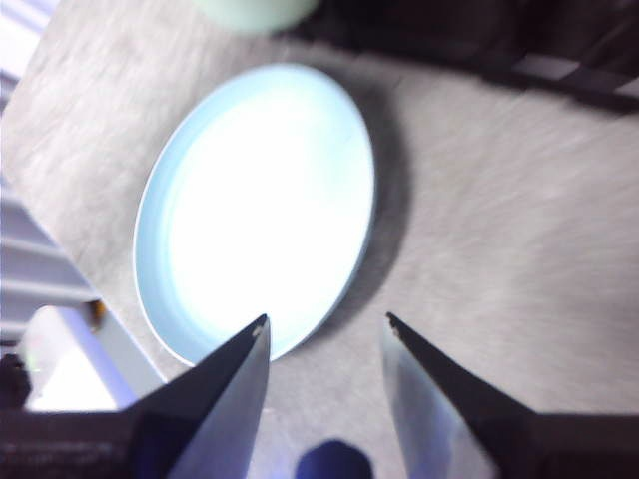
The segment joining the spot at pixel (577,91) and the blue plate at (260,199) has a length of 20 centimeters.
The blue plate at (260,199) has a depth from the camera of 32 centimeters.
A straight line from the spot at pixel (408,46) to the spot at pixel (132,308) would be 29 centimeters long.
The spot at pixel (577,91) lies at roughly 20 centimeters from the camera.
Between the spot at pixel (354,209) and the spot at pixel (456,356), the one more in the foreground is the spot at pixel (456,356).
